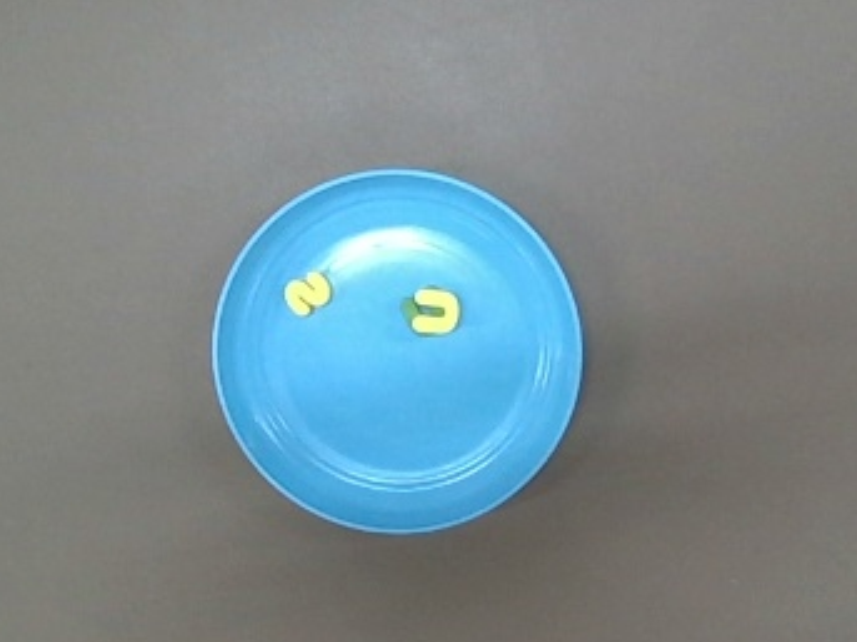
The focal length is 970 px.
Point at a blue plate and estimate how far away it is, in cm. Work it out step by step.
Pixel: (398, 340)
Opposite edges: (235, 433), (561, 270)
Apparent span = sqrt((561 - 235)**2 + (433 - 270)**2) = 364 px
Actual span ~ 19.8 cm
Distance = focal length * actual span / apparent span = 970 * 19.8 / 364 = 52.8 cm
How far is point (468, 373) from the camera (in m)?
0.539
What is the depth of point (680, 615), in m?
0.564
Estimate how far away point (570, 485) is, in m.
0.554
